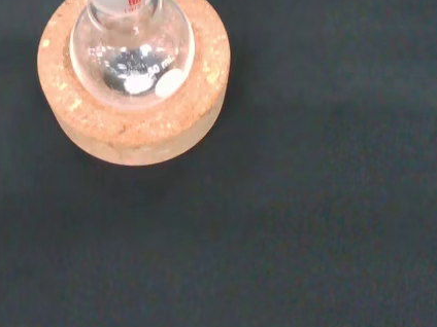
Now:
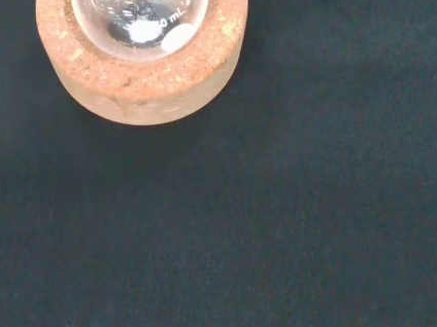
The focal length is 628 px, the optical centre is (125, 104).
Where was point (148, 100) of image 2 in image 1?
[142, 145]
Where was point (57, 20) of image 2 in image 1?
[57, 72]
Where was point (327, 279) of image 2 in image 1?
[307, 305]
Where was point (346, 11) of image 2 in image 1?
[320, 57]
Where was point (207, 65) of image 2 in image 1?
[194, 112]
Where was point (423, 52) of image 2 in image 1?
[389, 95]
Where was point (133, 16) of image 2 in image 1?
[126, 68]
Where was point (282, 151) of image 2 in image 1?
[265, 188]
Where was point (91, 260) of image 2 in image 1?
[91, 293]
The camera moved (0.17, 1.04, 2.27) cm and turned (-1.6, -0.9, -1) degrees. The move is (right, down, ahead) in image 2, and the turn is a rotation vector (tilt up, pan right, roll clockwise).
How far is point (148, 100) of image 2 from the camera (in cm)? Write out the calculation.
In image 1: (142, 145)
Lens distortion: small
Without the rotation = (142, 145) rotated by (1.6, 0.9, 1) degrees = (151, 128)
Shift in y = 128 − 100 = 28 px
Pixels from centre = 128 − 104 = 24 px
Depth = (focal length × move down − pixels from centre × move ahead) / shift = (628 × 1.04 − 24 × 2.27) / 28 = (653.12 − 54.48) / 28 = 598.64 / 28 = 21.4 cm
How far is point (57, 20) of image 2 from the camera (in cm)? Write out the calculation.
In image 1: (57, 72)
Lens distortion: small
Without the rotation = (57, 72) rotated by (1.6, 0.9, 1) degrees = (68, 53)
Shift in y = 53 − 20 = 33 px
Pixels from centre = 53 − 104 = -51 px
Depth = (focal length × move down − pixels from centre × move ahead) / shift = (628 × 1.04 − (-51) × 2.27) / 33 = (653.12 − (-115.77)) / 33 = 768.89 / 33 = 23.3 cm
